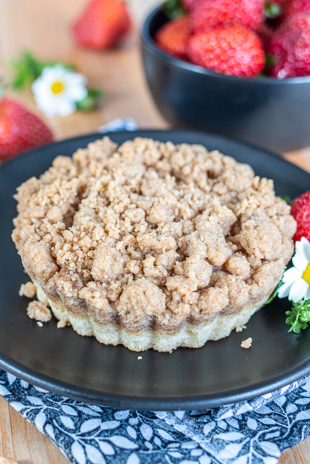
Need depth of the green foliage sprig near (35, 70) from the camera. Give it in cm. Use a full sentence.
Relative to the camera, the green foliage sprig near (35, 70) sits at a depth of 40.1 centimeters.
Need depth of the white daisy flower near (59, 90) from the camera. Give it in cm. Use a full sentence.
Relative to the camera, the white daisy flower near (59, 90) sits at a depth of 38.1 centimeters.
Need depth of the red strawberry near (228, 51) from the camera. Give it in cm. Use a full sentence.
Relative to the camera, the red strawberry near (228, 51) sits at a depth of 31.1 centimeters.
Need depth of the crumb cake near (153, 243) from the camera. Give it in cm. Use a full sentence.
Relative to the camera, the crumb cake near (153, 243) sits at a depth of 25.1 centimeters.
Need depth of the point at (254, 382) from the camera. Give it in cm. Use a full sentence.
Relative to the camera, the point at (254, 382) sits at a depth of 23.8 centimeters.
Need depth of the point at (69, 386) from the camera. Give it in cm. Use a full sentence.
Relative to the camera, the point at (69, 386) sits at a depth of 23.4 centimeters.
